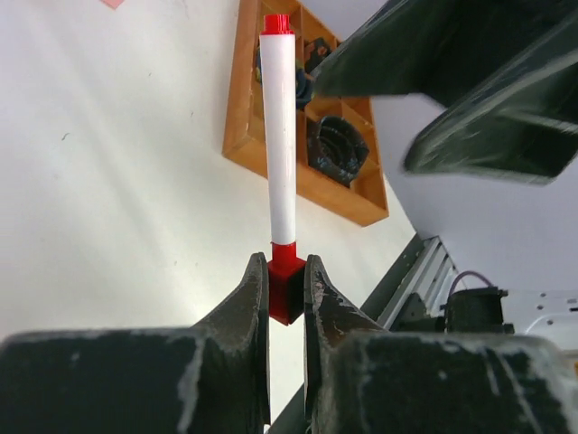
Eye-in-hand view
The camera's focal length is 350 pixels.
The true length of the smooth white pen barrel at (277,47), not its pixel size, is 0.064 m.
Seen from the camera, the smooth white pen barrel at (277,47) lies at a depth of 0.093 m.
